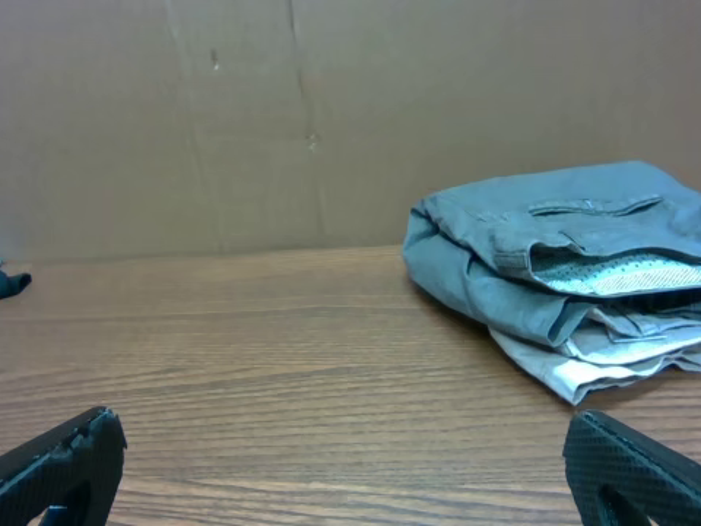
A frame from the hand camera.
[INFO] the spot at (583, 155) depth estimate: 59.4 centimeters
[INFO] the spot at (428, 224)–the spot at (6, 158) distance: 57.4 centimeters
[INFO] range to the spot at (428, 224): 54.2 centimeters
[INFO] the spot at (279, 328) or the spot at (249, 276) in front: the spot at (279, 328)
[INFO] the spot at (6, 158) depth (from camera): 63.2 centimeters
